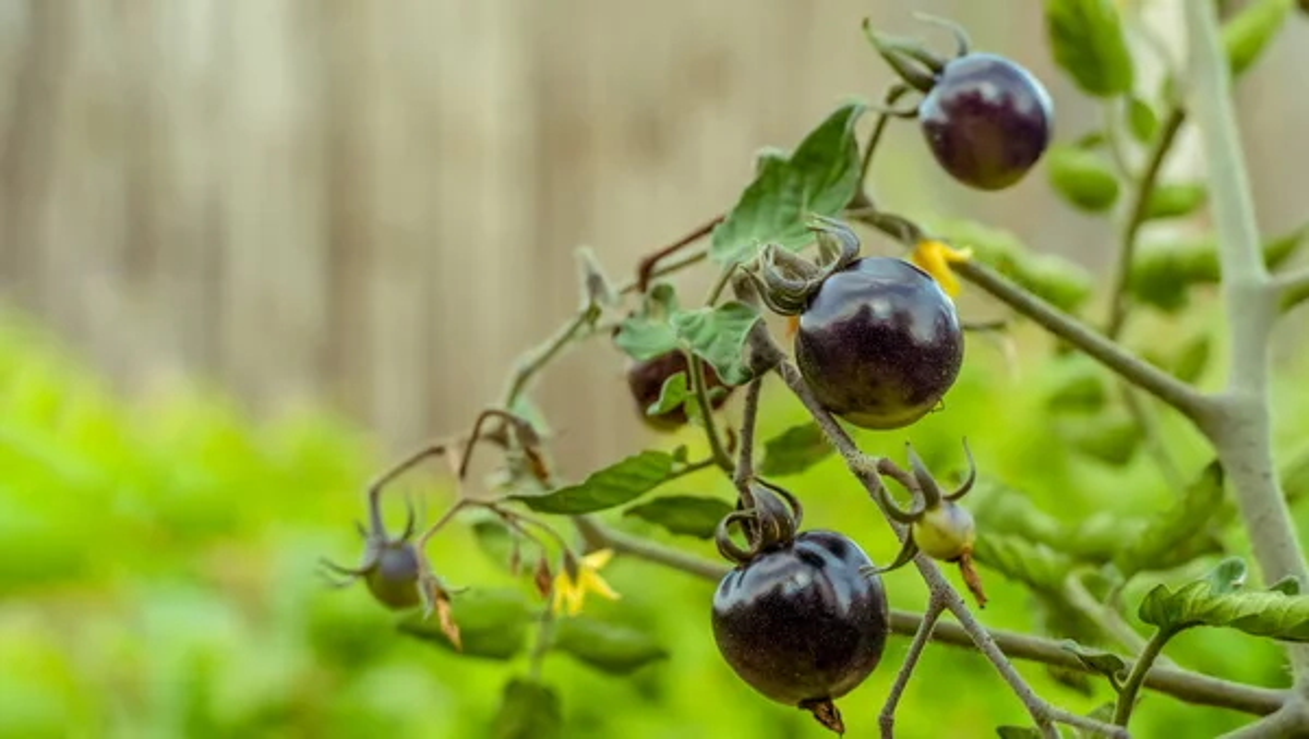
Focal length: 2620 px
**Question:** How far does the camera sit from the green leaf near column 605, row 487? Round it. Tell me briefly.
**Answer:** Estimated at 55 cm.

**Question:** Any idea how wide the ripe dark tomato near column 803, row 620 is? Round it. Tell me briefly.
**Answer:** Around 3 cm across.

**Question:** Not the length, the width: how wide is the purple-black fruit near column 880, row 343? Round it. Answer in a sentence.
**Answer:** I'd put it at 3 cm.

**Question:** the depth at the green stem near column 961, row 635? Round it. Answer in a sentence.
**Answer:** The green stem near column 961, row 635 sits about 57 cm away.

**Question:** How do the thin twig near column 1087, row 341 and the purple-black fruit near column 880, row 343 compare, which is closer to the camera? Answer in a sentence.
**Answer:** It looks like the purple-black fruit is nearer.

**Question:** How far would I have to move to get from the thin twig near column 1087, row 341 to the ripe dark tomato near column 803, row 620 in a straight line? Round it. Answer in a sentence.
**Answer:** It's about 13 cm.

